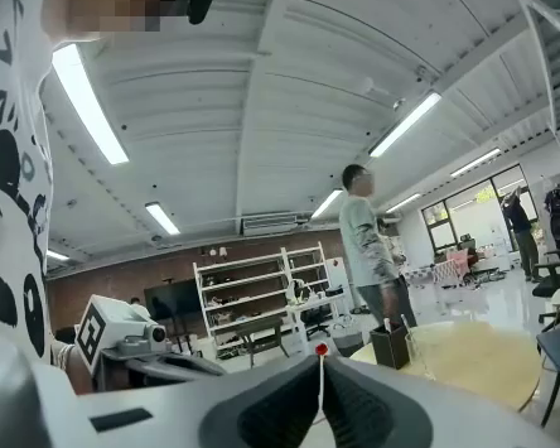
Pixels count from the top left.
the white shelf racks @ (x=247, y=294) to the spot at (x=266, y=297) straight line (metres): 0.48
measured depth of the spot at (x=212, y=101) (metres): 1.93
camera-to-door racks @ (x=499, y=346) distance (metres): can't see any door racks
the spot at (x=305, y=189) camera range (metres): 4.17
